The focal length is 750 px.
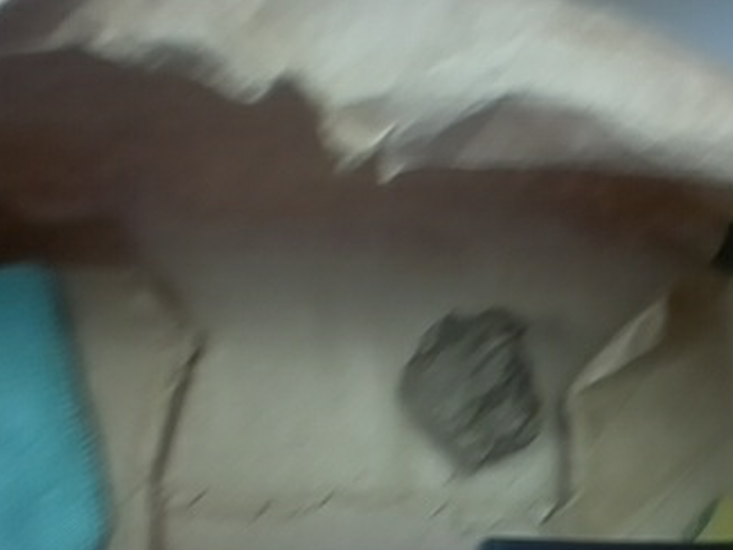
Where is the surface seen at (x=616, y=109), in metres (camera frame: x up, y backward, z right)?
(0.019, -0.087, 0.029)

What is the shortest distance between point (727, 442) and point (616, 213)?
66 mm

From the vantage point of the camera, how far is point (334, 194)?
0.187 m

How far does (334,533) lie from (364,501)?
0.011 m

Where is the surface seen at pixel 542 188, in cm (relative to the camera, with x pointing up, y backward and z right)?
(2.2, -18.6, 4.4)

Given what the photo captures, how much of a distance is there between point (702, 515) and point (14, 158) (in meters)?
0.187

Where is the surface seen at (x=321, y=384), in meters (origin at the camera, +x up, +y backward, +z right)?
(-0.028, -0.189, -0.012)

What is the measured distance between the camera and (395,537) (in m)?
0.181

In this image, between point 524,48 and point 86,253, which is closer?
point 524,48

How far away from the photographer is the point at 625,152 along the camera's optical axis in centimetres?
8.8

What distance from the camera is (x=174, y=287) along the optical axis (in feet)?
0.624

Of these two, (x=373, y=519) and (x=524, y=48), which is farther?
(x=373, y=519)

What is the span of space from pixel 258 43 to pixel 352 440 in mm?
119

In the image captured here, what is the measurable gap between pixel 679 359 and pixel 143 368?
0.446 feet

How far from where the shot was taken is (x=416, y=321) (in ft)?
0.633

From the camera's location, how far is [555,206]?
0.190 m

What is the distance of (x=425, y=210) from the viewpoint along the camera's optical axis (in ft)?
0.626

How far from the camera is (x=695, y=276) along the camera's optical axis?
19.2cm

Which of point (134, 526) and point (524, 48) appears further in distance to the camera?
point (134, 526)

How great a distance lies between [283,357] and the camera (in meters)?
0.190
